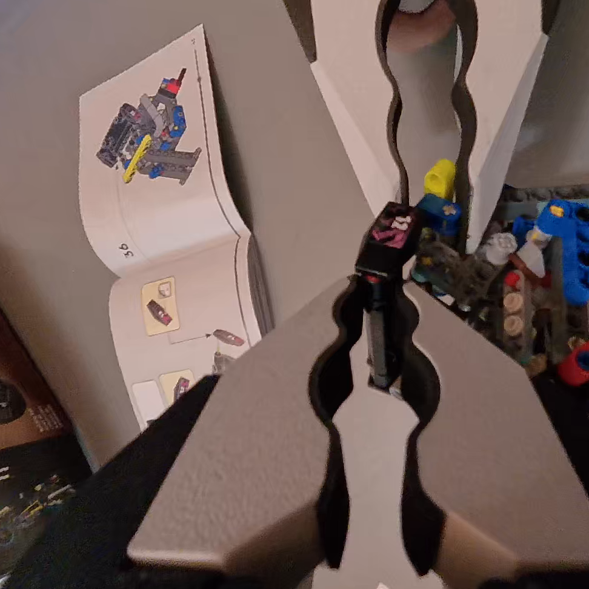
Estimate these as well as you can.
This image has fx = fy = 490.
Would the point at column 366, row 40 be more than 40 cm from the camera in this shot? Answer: No.
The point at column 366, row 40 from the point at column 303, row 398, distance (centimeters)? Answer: 10.9 cm.
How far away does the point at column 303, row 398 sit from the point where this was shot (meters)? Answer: 0.090 m.
